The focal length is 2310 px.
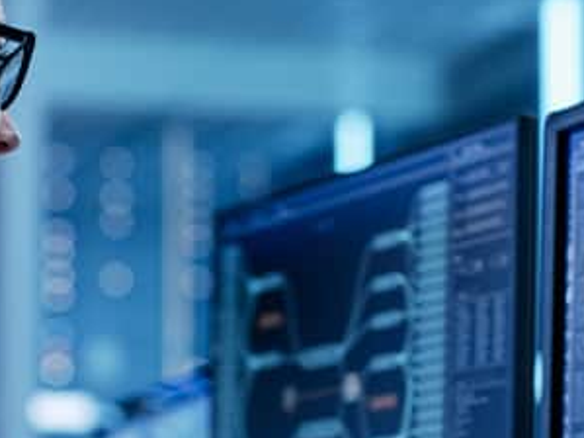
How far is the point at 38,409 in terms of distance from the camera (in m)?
4.41

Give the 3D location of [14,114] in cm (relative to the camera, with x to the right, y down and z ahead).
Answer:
(-49, -19, 409)

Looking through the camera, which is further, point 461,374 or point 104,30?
point 104,30

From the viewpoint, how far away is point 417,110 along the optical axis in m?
5.70

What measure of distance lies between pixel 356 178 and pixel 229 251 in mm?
239

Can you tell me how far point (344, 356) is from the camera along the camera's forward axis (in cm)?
175

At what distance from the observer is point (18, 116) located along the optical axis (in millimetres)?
4158

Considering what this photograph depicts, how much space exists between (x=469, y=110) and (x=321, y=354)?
3867 millimetres

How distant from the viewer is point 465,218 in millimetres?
1602

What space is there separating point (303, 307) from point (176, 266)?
3.66m

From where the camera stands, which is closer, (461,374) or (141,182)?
(461,374)

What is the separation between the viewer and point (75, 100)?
17.8ft

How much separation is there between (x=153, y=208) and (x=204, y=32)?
1.49 feet

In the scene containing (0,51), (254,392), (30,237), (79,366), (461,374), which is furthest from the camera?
(79,366)

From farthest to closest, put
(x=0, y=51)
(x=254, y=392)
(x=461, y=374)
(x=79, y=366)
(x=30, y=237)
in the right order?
(x=79, y=366)
(x=30, y=237)
(x=254, y=392)
(x=461, y=374)
(x=0, y=51)

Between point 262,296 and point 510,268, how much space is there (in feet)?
1.28

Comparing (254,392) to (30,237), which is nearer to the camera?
(254,392)

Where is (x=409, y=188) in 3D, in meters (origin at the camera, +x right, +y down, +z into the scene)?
(0.08, -0.02, 1.67)

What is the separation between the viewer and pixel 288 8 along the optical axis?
535 centimetres

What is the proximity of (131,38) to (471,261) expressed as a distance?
3881 mm

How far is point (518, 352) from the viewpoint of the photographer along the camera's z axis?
5.01ft

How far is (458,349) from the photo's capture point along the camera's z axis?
5.26 feet

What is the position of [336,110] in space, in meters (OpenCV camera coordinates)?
(0.11, -0.27, 5.64)
